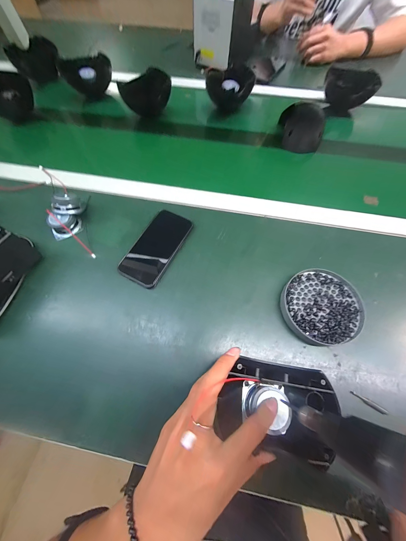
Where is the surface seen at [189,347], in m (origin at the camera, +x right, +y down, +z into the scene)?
(-0.020, 0.111, 0.295)

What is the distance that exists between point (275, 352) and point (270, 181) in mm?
798

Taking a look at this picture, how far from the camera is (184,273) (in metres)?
0.340

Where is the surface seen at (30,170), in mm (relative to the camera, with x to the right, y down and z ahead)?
(-470, -272, 556)

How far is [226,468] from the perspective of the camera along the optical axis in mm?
166

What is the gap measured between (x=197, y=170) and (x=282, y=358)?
2.498 feet

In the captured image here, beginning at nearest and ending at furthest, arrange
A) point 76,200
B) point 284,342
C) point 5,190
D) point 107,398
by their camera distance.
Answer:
1. point 107,398
2. point 284,342
3. point 76,200
4. point 5,190

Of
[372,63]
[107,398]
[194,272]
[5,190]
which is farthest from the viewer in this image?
[372,63]

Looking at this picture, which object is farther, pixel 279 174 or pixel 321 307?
pixel 279 174

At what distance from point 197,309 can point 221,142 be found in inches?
26.19

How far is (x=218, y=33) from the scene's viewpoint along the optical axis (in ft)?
1.875

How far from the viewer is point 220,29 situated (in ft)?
1.851

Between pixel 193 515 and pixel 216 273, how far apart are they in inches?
10.29

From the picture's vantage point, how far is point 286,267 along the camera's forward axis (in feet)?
1.115

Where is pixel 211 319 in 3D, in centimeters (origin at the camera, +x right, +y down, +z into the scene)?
(1.2, 7.6, 31.3)

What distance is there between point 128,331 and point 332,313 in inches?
11.99

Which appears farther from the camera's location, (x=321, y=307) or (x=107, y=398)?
(x=321, y=307)

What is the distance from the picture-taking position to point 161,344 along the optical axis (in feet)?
0.978

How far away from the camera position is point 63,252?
360 mm

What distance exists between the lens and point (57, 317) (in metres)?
0.319

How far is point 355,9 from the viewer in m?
0.726

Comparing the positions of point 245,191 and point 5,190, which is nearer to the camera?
point 5,190

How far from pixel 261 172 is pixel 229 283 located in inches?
27.90
